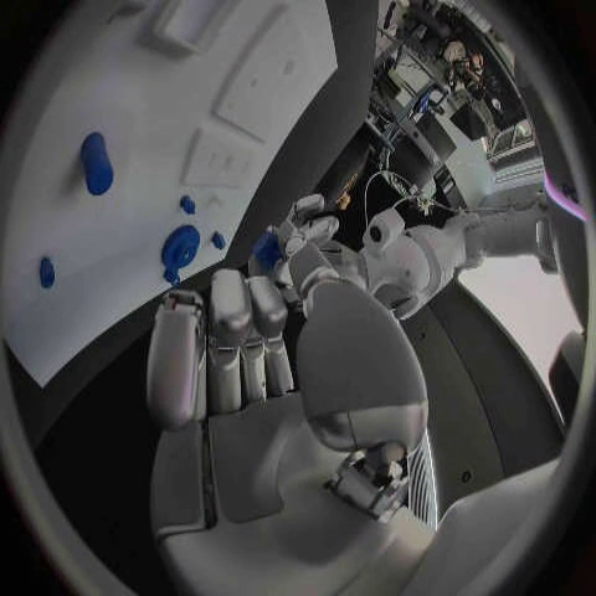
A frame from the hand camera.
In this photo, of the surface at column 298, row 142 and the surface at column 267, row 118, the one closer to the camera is the surface at column 267, row 118.
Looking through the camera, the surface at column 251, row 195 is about 28.6 cm away.
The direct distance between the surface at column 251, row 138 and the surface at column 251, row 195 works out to 11.6 cm.
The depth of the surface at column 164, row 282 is 21.8 cm.
